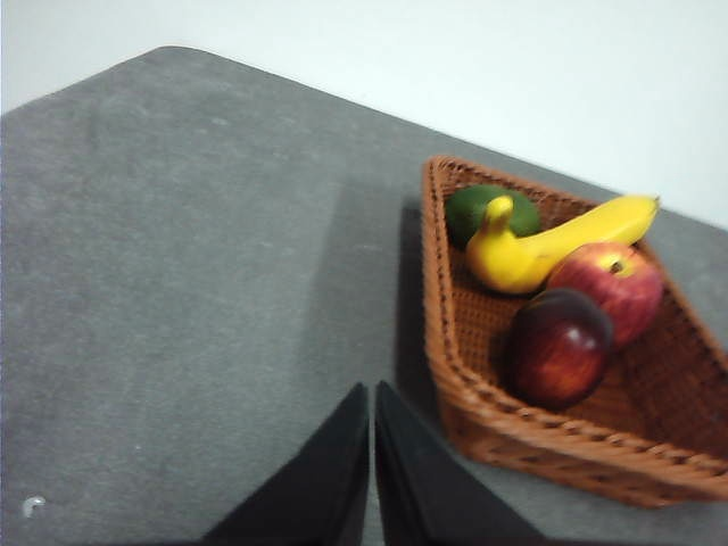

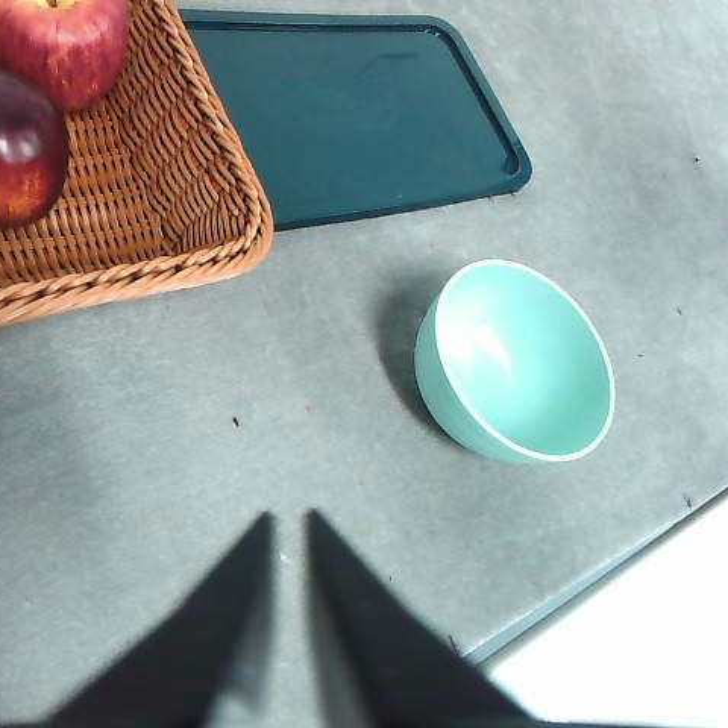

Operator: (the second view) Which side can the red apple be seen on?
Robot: Left
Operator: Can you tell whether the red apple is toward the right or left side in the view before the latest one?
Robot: Right
